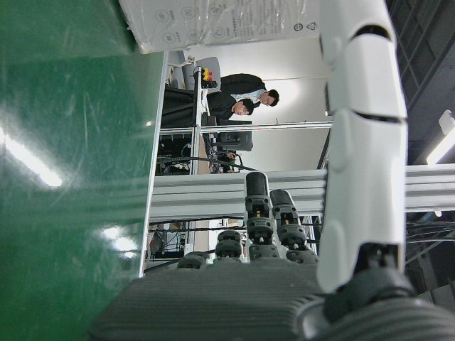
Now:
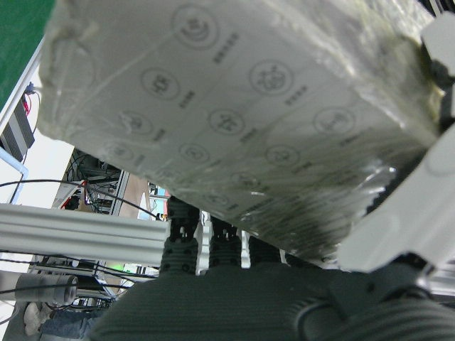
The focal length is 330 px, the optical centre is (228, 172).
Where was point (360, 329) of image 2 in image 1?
on the gripper
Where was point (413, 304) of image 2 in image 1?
on the gripper
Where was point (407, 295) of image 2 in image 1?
on the gripper
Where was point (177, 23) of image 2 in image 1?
out of view
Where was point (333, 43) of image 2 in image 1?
out of view
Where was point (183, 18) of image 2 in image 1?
out of view
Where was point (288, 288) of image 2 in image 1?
on the gripper
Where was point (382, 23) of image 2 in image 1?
out of view
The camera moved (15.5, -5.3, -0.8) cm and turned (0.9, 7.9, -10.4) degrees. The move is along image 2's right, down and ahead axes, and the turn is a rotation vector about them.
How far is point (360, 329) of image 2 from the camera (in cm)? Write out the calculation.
Same point in image 1: it moves with the camera, so can't triangulate
Depth ≈ 6.0 cm
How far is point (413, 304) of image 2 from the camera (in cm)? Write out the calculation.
Same point in image 1: it moves with the camera, so can't triangulate
Depth ≈ 6.0 cm
